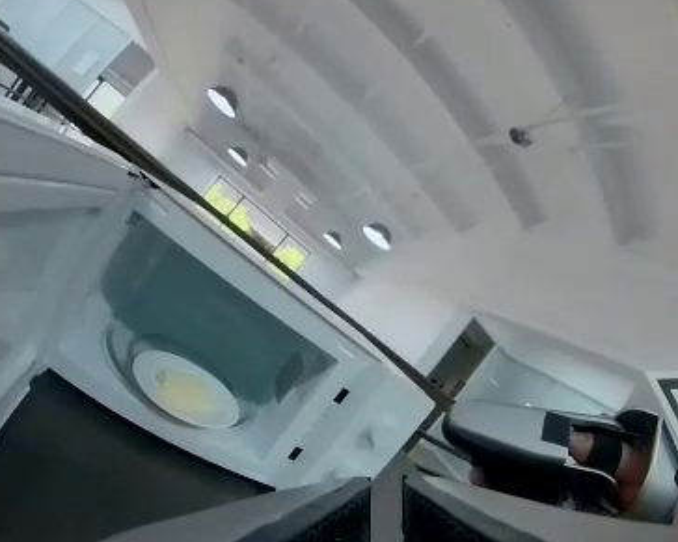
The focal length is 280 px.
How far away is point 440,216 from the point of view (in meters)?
5.36

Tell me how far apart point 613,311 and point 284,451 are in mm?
3219

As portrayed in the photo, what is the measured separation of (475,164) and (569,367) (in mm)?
3249

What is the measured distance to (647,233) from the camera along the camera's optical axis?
2.04 meters

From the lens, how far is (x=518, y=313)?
2.99 meters

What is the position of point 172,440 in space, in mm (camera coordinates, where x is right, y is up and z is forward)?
(-220, -197, 298)

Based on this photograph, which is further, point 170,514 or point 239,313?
point 239,313

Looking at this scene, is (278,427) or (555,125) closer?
(278,427)

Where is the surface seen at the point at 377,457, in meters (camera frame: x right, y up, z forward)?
(0.045, -0.252, 0.328)

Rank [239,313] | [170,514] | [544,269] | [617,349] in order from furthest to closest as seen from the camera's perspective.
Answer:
[544,269]
[617,349]
[239,313]
[170,514]

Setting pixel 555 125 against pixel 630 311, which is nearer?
pixel 630 311

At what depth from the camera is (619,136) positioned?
5.879ft

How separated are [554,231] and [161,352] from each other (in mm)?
4449

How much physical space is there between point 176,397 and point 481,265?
4608 millimetres

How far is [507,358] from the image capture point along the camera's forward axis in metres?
4.59

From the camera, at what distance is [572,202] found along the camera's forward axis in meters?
2.83

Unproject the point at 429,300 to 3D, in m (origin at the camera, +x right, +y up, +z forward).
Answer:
(1.618, -0.505, 4.917)

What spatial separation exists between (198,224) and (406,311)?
17.277 ft

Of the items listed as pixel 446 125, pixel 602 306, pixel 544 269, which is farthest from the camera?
pixel 446 125

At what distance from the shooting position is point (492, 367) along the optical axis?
14.918 ft

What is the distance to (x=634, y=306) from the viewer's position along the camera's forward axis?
6.026ft

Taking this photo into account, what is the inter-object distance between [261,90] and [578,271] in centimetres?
653.7

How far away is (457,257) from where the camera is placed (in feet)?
16.13
